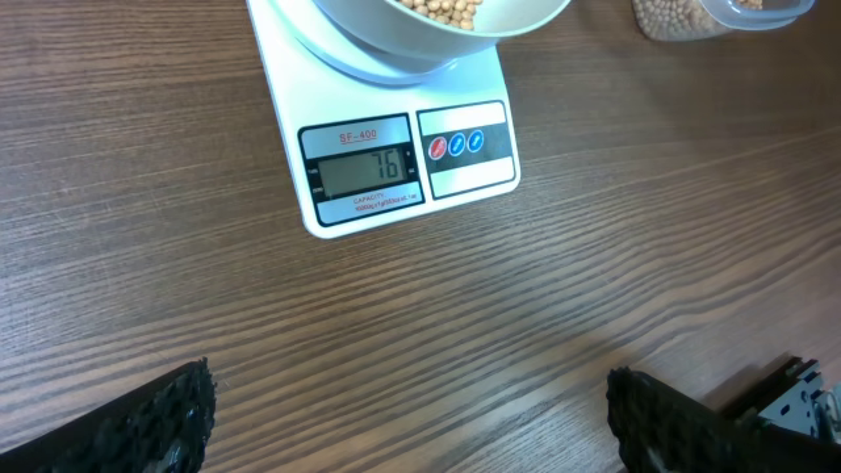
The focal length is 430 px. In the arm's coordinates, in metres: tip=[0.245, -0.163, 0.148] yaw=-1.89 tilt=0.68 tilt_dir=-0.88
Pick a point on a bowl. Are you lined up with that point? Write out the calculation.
Bowl: pixel (377, 20)
Where the gripper would land if it went straight down: (306, 324)
Offset right in the image ≈ 0.012 m
Offset up in the image ≈ 0.137 m
Image right, in the arm's axes = (cos(yaw), sin(yaw)) = (cos(-1.89), sin(-1.89)) = (-0.314, -0.949)
Image up, in the arm's axes = (-sin(yaw), cos(yaw)) = (0.949, -0.314)
Move = offset right × image right + offset up × image up = 0.012 × (-0.314, -0.949) + 0.137 × (0.949, -0.314) = (0.126, -0.054) m
Goal = tip + move = (0.245, -0.163) + (0.126, -0.054) = (0.371, -0.217) m
Length of the move = √(0.126² + (-0.054)²) = 0.137 m
Lined up (within 0.02 m)? 0.137 ≥ 0.02, so no
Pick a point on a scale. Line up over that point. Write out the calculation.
Scale: pixel (398, 126)
Where the gripper would land if it went straight down: (306, 324)
Offset right in the image ≈ 0.046 m
Offset up in the image ≈ 0.116 m
Image right, in the arm's axes = (cos(yaw), sin(yaw)) = (cos(-1.89), sin(-1.89)) = (-0.314, -0.949)
Image up, in the arm's axes = (-sin(yaw), cos(yaw)) = (0.949, -0.314)
Move = offset right × image right + offset up × image up = 0.046 × (-0.314, -0.949) + 0.116 × (0.949, -0.314) = (0.096, -0.080) m
Goal = tip + move = (0.245, -0.163) + (0.096, -0.080) = (0.341, -0.243) m
Length of the move = √(0.096² + (-0.080)²) = 0.125 m
Lined up already (within 0.02 m)? 0.125 ≥ 0.02, so no
